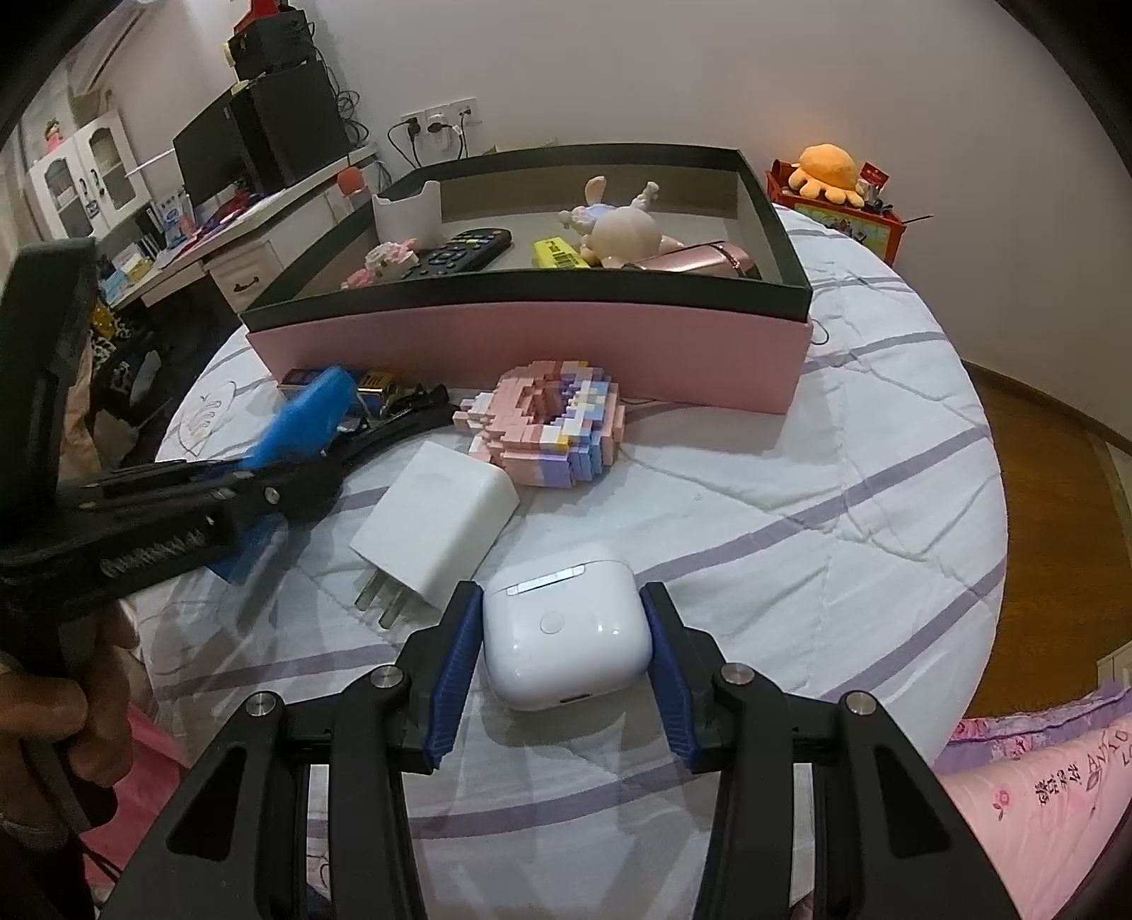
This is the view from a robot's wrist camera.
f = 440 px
[request] If someone dragged the white earbud case near x=567, y=637 to the remote, would that drag bring the object closer to the camera or farther from it?
[reply] Farther
[request] Is the white earbud case near x=567, y=637 too wide for the fingers, given they open to 0.019 m? Reply YES or NO.
[reply] YES
[request] Is the remote positioned nearer to the camera than the pink block toy, or farther away from it? Answer with closer or farther.
[reply] Farther
